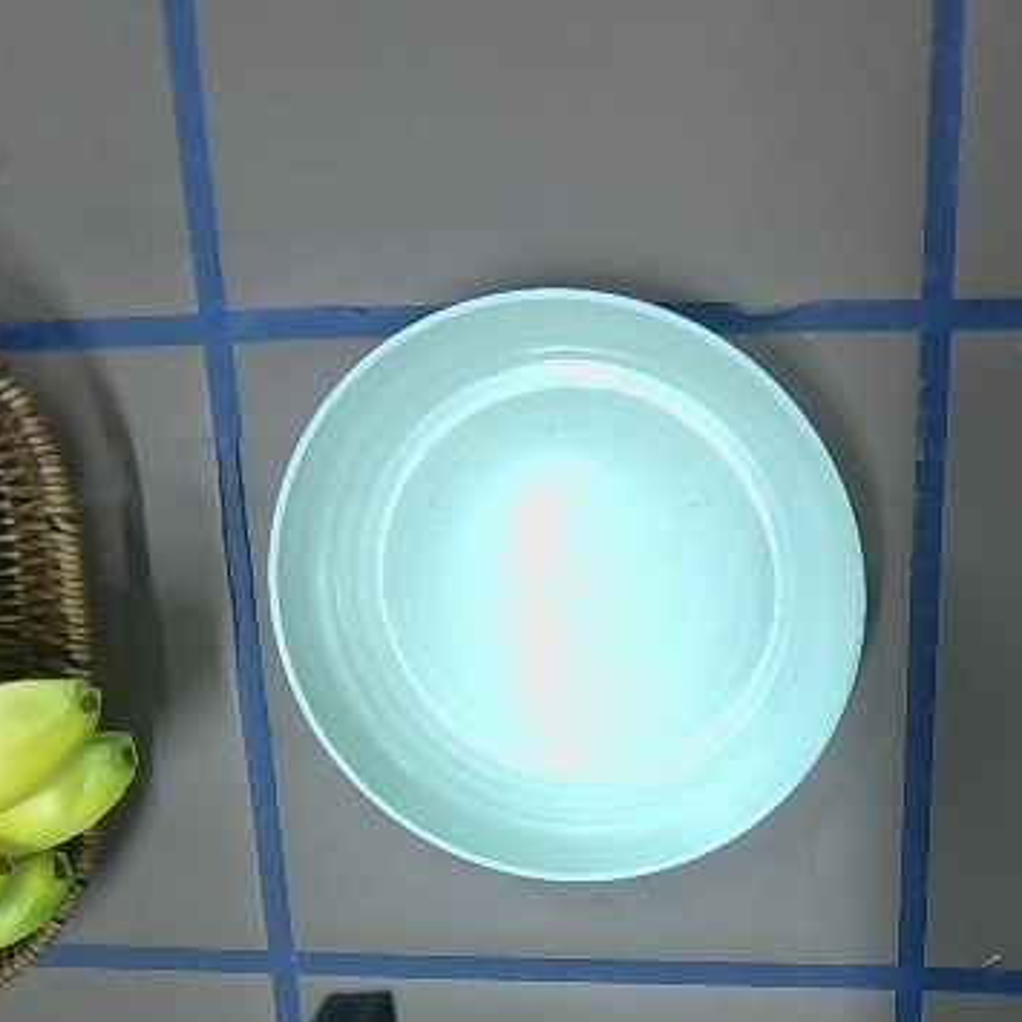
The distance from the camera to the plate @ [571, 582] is 45.9 cm.
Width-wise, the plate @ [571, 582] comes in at 19.5 cm.
